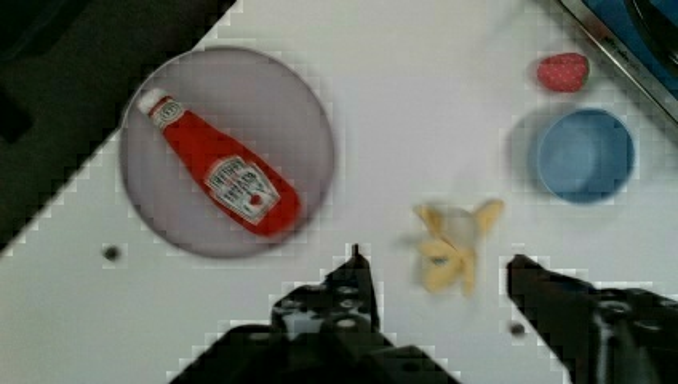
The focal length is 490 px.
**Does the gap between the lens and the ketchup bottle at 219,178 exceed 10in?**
yes

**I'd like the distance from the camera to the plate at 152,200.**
Roughly 56.3cm from the viewpoint.

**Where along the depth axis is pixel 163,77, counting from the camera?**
Maybe 56.4cm.

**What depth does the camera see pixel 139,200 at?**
It's about 56.1cm away.

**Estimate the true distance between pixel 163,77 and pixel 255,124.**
My estimate is 11.5cm.

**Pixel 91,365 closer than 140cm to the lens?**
yes

